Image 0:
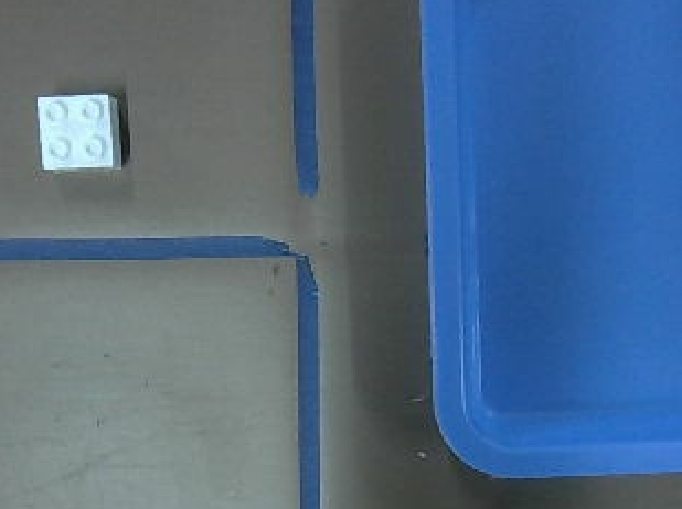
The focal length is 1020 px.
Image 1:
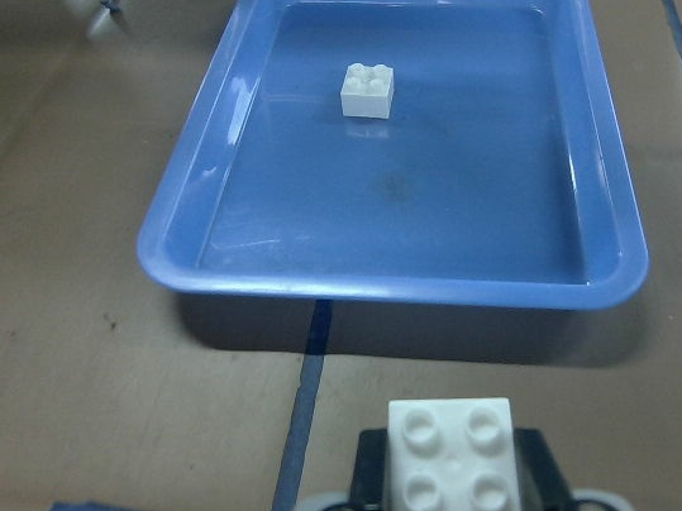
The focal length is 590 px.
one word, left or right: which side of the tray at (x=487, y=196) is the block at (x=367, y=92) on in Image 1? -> left
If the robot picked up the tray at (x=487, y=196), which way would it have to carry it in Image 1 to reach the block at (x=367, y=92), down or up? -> up
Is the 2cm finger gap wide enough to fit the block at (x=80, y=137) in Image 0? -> No.
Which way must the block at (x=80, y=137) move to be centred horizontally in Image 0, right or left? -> right
